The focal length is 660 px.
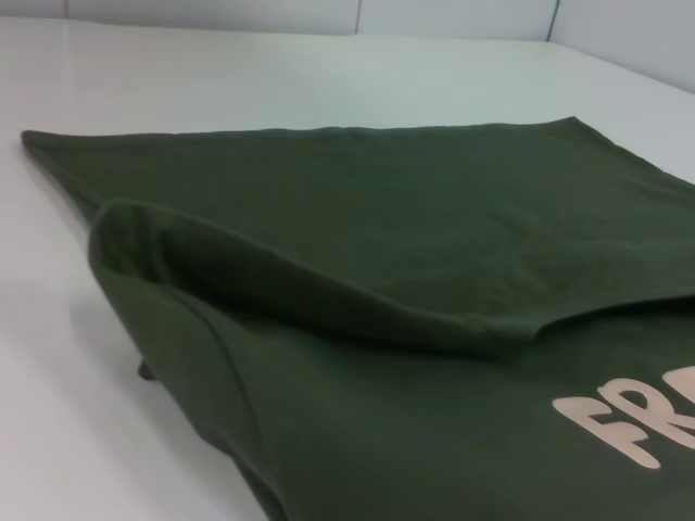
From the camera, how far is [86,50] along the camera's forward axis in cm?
69.1

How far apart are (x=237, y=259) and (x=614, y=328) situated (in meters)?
0.20

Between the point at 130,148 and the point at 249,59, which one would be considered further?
the point at 249,59

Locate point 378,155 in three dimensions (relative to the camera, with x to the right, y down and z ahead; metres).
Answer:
(0.031, -0.090, 0.542)

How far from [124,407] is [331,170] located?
284 millimetres

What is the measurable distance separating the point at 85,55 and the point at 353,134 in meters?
0.30

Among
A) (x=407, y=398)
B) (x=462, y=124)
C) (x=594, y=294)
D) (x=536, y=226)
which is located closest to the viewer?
(x=407, y=398)

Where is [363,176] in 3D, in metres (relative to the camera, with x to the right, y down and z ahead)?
(0.017, -0.067, 0.498)

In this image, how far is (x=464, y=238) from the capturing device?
42.9cm

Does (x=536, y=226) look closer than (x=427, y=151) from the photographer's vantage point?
Yes

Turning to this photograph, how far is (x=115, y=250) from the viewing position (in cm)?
28.1

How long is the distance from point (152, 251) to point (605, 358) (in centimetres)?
22.2

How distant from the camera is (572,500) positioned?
0.24m

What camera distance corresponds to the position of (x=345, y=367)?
28.8 cm

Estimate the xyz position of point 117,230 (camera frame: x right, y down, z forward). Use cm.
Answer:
(-9.4, -1.5, 28.1)

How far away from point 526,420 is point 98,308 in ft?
0.65

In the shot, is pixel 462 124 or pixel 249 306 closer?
pixel 249 306

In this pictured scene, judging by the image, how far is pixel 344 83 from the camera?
728mm

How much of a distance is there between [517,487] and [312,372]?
89 millimetres

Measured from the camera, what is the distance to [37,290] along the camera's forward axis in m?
0.32

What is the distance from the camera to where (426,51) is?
0.93m

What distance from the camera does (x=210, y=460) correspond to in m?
0.24

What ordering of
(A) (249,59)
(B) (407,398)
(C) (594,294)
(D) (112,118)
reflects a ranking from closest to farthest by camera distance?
(B) (407,398)
(C) (594,294)
(D) (112,118)
(A) (249,59)
